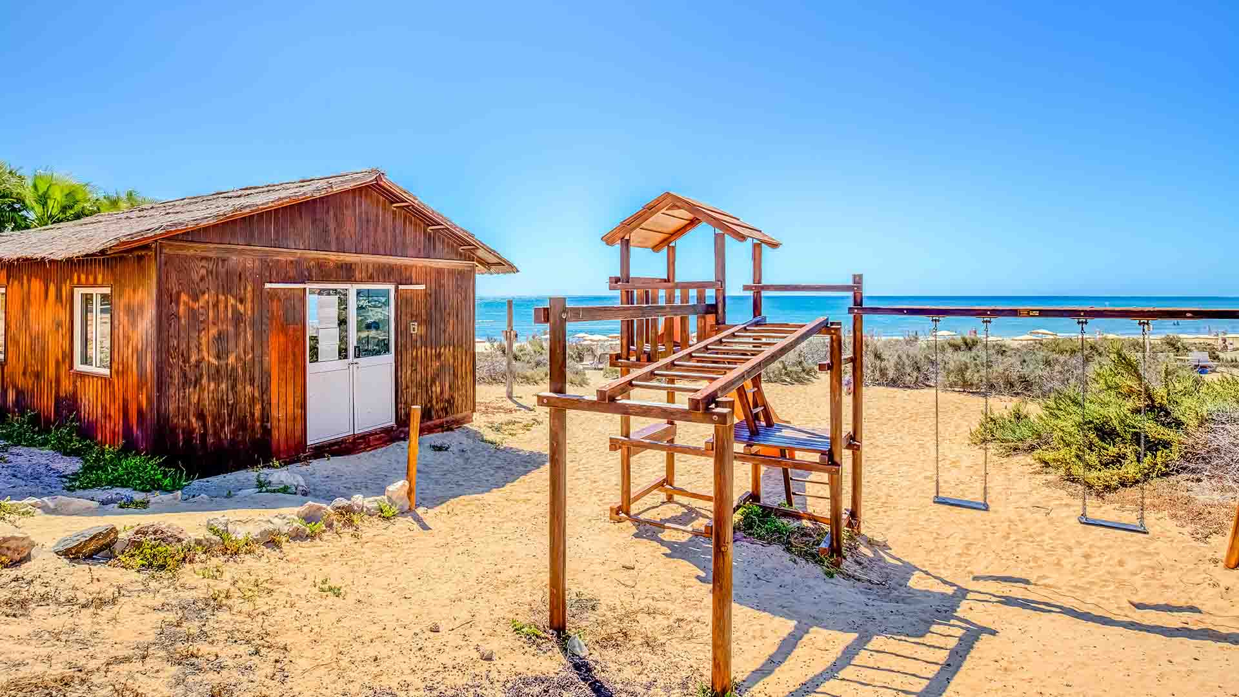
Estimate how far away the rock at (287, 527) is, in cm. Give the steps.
Edge pixels: (273, 515), (307, 538)
Real span ~ 36.8 cm
Span in the image = sqrt((307 - 273)**2 + (538 - 515)**2) = 41 px
Focal length ~ 640 px
Depth = focal length * real span / span in the image = 640 * 36.8 / 41 = 574.4 cm
